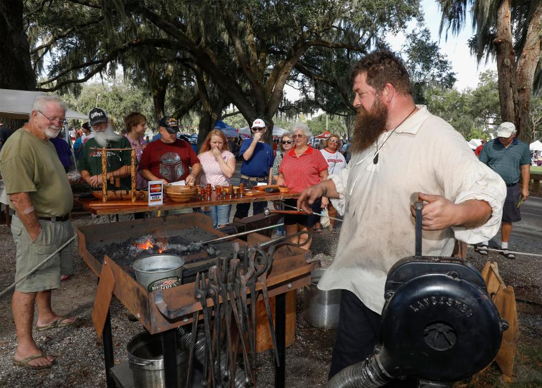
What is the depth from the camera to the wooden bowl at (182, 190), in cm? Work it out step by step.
Opposite edges: (163, 189), (197, 189)
Physical size across the view: about 36.7 cm
Apparent size = 197 - 163 = 34 px
Focal length: about 360 px
Depth = focal length * physical size / apparent size = 360 * 36.7 / 34 = 388.6 cm
